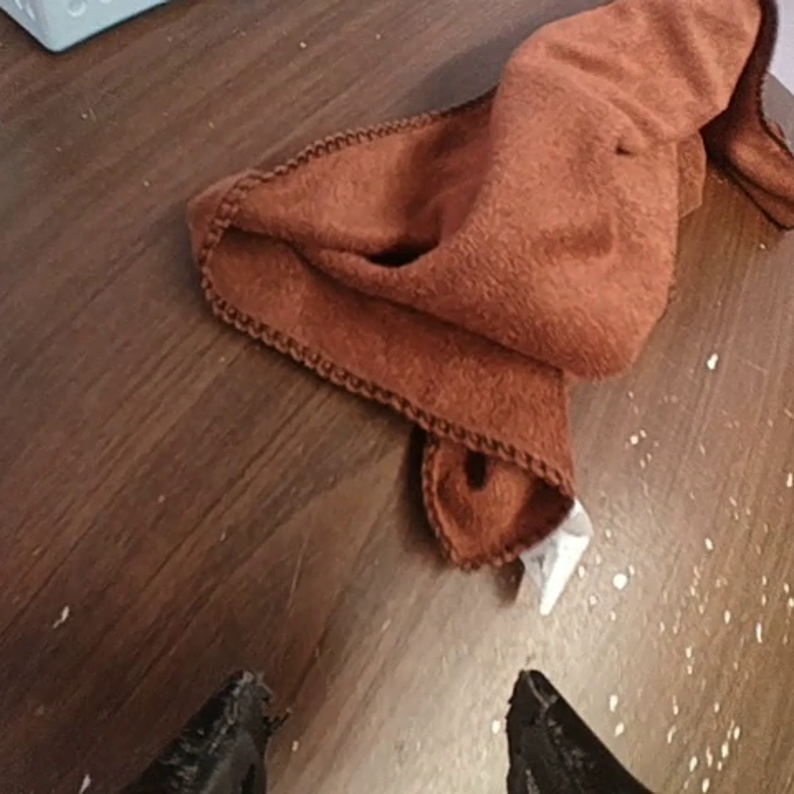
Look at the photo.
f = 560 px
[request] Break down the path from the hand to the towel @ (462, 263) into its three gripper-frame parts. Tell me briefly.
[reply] About 0.019 meters right, 0.065 meters up and 0.079 meters forward.
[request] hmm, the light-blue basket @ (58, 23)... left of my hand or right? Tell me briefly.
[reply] My answer: left.
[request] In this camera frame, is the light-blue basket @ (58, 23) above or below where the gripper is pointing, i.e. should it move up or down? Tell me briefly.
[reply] Move up in the image.
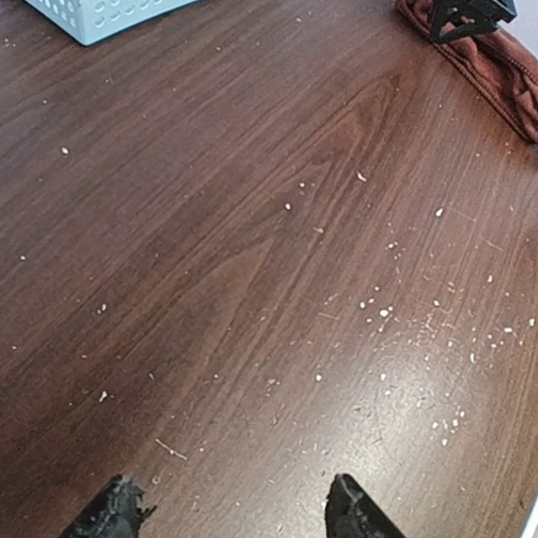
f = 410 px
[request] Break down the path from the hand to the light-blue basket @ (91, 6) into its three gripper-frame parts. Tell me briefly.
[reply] About 0.105 meters left, 0.172 meters up and 0.251 meters forward.
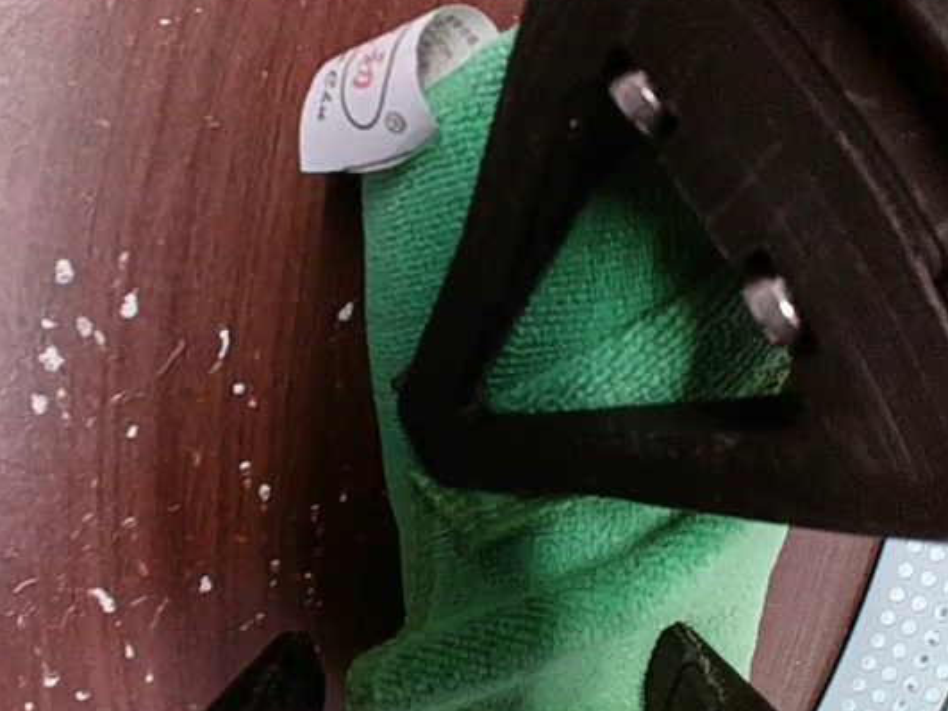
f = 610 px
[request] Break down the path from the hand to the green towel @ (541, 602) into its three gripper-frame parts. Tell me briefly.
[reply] About 0.009 meters right, 0.014 meters up and 0.002 meters forward.
